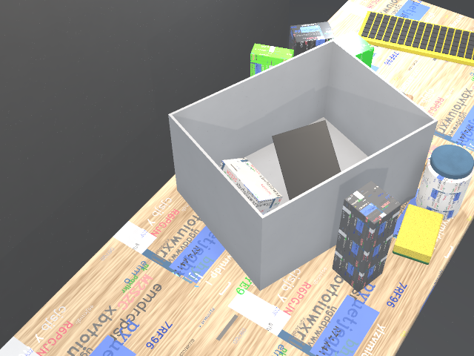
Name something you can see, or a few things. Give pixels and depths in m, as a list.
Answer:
- box (365,235): 1.123 m
- sponge (418,234): 1.290 m

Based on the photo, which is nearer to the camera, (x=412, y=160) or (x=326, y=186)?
(x=326, y=186)

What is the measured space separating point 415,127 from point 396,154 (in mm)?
101

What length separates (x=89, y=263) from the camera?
129.0 centimetres

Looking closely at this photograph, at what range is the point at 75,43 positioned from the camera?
4.546 feet

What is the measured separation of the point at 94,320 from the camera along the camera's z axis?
1209mm

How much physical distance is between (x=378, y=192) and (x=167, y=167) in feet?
3.07

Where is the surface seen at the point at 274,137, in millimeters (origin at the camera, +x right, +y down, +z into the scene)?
(74, -80, 1316)

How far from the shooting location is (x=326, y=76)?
1452 mm

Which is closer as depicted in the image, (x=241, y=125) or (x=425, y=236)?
(x=425, y=236)

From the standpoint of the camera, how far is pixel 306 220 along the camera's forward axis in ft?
3.85

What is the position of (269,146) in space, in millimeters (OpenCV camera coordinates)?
(74, -70, 1488)

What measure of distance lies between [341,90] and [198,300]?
1.811 ft

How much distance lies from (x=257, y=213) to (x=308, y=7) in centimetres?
246.6

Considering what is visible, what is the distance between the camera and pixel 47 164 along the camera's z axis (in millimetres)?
1478

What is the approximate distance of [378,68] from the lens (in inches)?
65.77

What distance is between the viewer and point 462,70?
166.4 centimetres

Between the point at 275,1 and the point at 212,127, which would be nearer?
the point at 212,127
